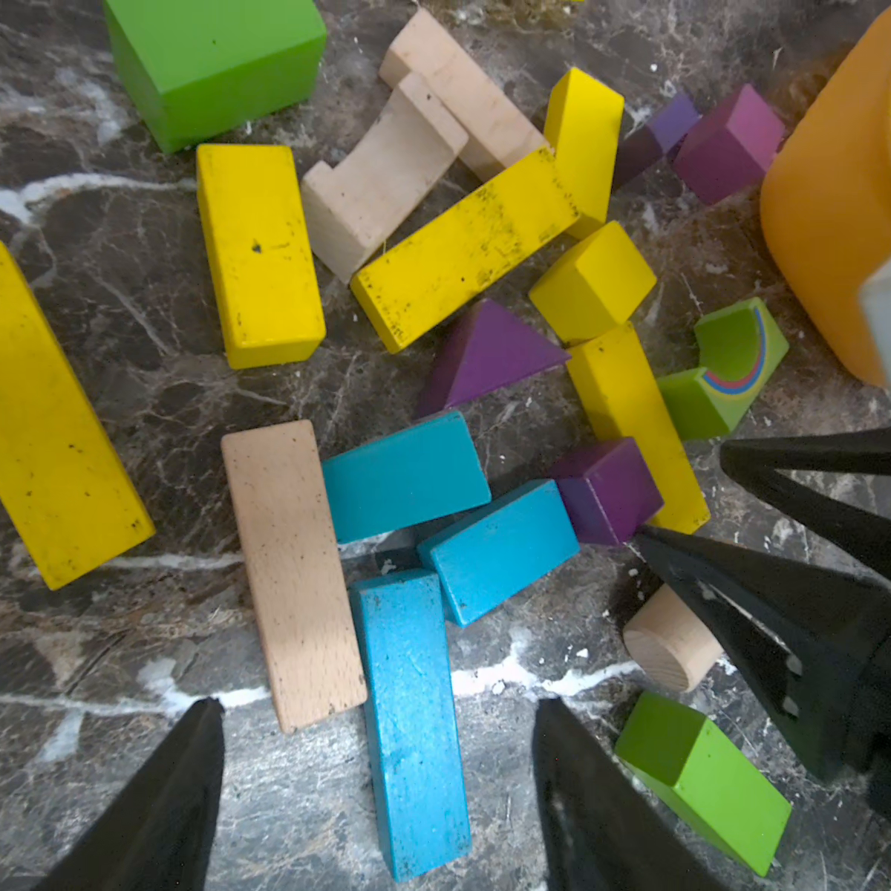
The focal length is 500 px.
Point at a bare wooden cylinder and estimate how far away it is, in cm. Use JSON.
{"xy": [672, 644], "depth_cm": 19.2}
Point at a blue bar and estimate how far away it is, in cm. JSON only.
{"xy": [419, 787], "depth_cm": 16.6}
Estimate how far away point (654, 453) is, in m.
0.21
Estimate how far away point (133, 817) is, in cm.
6.6
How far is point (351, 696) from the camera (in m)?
0.16
